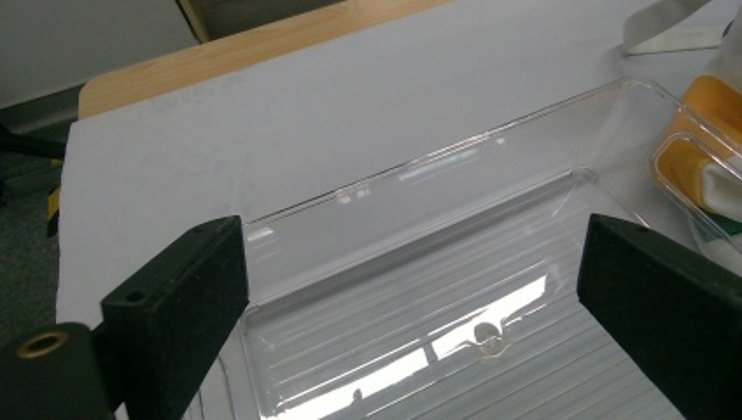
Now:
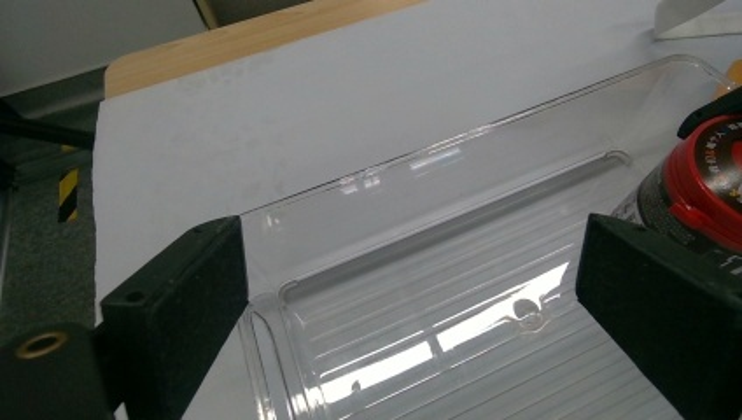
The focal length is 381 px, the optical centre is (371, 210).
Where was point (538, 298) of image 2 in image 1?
[499, 321]
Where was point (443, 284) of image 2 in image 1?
[405, 307]
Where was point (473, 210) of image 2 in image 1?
[438, 231]
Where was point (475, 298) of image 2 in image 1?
[436, 322]
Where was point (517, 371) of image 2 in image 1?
[476, 398]
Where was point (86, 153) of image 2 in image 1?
hidden
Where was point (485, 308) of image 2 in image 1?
[446, 333]
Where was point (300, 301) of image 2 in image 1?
[261, 327]
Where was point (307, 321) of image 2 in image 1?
[267, 347]
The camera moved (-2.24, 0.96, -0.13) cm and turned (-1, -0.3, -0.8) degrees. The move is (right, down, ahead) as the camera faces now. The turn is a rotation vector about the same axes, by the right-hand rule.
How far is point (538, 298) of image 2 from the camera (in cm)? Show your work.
Same point in image 1: (499, 321)
Lens distortion: small
Without the rotation = (499, 321) rotated by (1, 0.3, 0.8) degrees = (499, 316)
Parallax in x = 499 − 538 = -39 px
Pixels from centre = 499 − 371 = 128 px
Depth = (focal length × move right − pixels from centre × move ahead) ÷ parallax = (381 × (-2.24) − 128 × (-0.13)) ÷ (-39) = (-853.44 − (-16.64)) ÷ (-39) = -836.8 ÷ (-39) = 21.5 cm
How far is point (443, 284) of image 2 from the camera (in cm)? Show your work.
Same point in image 1: (405, 307)
Lens distortion: small
Without the rotation = (405, 307) rotated by (1, 0.3, 0.8) degrees = (406, 300)
Parallax in x = 406 − 443 = -37 px
Pixels from centre = 406 − 371 = 35 px
Depth = (focal length × move right − pixels from centre × move ahead) ÷ parallax = (381 × (-2.24) − 35 × (-0.13)) ÷ (-37) = (-853.44 − (-4.55)) ÷ (-37) = -848.89 ÷ (-37) = 22.9 cm
